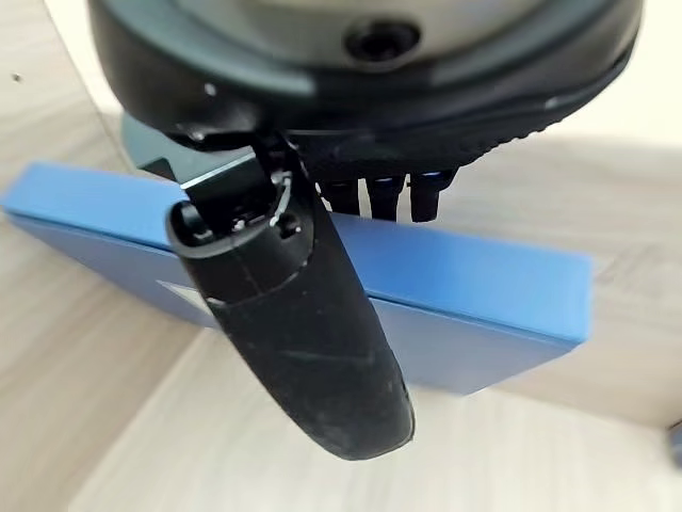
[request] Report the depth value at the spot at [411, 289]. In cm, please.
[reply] approx. 11.2 centimetres
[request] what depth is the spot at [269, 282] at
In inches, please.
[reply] approx. 2.2 inches
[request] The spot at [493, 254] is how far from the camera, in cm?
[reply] approx. 11.4 centimetres
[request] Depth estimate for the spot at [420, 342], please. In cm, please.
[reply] approx. 15.3 centimetres
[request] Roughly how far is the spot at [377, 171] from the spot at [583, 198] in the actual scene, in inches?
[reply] approx. 6.0 inches
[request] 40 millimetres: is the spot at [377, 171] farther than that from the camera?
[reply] yes
